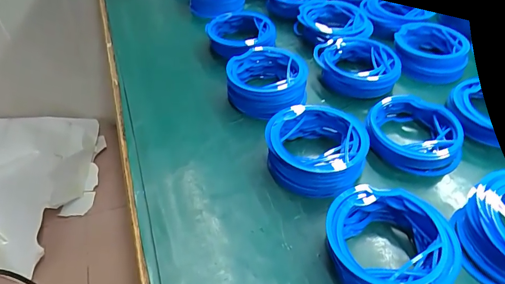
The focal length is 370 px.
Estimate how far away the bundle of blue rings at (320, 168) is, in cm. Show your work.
Edges: (266, 144), (370, 144)
Actual size ~ 10.9 cm
Size in the image = 370 - 266 = 104 px
Distance = focal length * actual size / size in the image = 370 * 10.9 / 104 = 38.8 cm
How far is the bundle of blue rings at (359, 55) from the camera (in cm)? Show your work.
Edges: (314, 60), (400, 60)
Actual size ~ 11.6 cm
Size in the image = 400 - 314 = 86 px
Distance = focal length * actual size / size in the image = 370 * 11.6 / 86 = 49.9 cm
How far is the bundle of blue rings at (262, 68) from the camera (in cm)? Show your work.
Edges: (226, 83), (306, 83)
Actual size ~ 10.2 cm
Size in the image = 306 - 226 = 80 px
Distance = focal length * actual size / size in the image = 370 * 10.2 / 80 = 47.2 cm
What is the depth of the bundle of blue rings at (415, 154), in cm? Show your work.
Edges: (368, 134), (464, 134)
Actual size ~ 10.7 cm
Size in the image = 464 - 368 = 96 px
Distance = focal length * actual size / size in the image = 370 * 10.7 / 96 = 41.2 cm
